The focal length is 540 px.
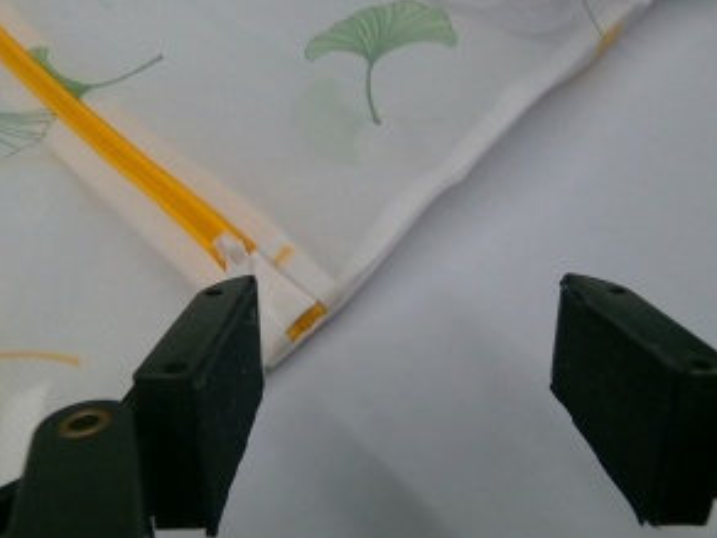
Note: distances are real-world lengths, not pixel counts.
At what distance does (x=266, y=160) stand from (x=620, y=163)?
0.144m

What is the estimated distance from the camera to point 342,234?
180mm

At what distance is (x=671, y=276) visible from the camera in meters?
0.194

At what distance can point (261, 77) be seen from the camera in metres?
0.220

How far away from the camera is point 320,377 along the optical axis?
0.520 feet

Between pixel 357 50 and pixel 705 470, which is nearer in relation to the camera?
pixel 705 470

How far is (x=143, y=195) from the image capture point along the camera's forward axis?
0.594 feet

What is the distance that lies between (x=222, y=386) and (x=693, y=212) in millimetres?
207

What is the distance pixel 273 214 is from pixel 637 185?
0.146 metres

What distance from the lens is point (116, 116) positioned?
0.663 ft

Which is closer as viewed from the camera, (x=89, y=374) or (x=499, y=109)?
(x=89, y=374)

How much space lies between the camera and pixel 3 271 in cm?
16.2

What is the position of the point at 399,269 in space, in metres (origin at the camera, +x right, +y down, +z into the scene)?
(0.014, 0.000, 0.182)

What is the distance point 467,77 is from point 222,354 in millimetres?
189

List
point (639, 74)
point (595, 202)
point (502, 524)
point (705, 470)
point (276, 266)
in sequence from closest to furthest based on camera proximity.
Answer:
1. point (705, 470)
2. point (502, 524)
3. point (276, 266)
4. point (595, 202)
5. point (639, 74)

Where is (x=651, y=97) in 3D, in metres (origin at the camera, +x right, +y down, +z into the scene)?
(0.134, -0.078, 0.242)

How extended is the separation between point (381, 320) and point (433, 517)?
59mm

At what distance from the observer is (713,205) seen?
21.2cm

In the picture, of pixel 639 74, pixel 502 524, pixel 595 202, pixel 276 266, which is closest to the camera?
pixel 502 524

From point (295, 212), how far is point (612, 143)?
0.461ft

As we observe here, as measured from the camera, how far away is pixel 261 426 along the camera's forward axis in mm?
148

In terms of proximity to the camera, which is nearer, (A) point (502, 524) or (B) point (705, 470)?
(B) point (705, 470)

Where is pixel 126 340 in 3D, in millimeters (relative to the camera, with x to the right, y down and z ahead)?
(-67, 21, 155)
